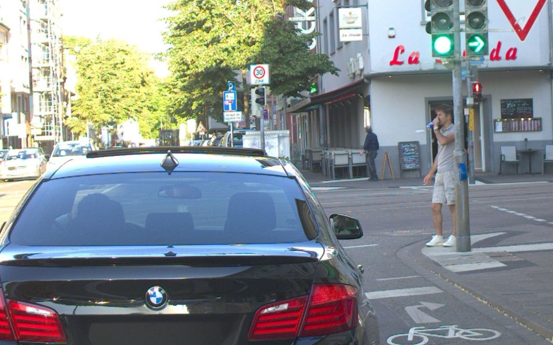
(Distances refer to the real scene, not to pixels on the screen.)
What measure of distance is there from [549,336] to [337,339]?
5294 mm

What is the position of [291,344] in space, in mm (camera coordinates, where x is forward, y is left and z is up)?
(5832, -60, -660)

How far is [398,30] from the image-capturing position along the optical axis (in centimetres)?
4677

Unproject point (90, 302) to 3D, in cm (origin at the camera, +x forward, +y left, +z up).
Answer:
(579, 71, -50)

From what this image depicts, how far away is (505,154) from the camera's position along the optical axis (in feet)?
154

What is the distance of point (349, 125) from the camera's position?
60585mm

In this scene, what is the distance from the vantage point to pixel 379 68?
48174mm

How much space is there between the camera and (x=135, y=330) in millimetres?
5760

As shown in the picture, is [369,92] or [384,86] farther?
[369,92]

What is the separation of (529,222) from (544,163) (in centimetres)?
2447

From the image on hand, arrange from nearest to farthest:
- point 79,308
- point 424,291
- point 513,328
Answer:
point 79,308, point 513,328, point 424,291

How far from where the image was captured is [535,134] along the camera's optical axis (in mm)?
46967

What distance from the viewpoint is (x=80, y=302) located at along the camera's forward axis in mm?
5631

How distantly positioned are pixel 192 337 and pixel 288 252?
505 millimetres

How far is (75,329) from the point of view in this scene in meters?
5.61

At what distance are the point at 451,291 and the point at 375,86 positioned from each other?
3563cm

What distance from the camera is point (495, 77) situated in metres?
46.9

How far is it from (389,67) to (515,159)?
4775 millimetres

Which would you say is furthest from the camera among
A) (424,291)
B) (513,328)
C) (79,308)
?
(424,291)

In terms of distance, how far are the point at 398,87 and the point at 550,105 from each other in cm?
472

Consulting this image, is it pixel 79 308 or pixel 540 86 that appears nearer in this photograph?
pixel 79 308

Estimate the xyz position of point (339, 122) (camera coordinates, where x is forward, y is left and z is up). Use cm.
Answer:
(6496, -270, 214)

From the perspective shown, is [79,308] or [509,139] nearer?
[79,308]
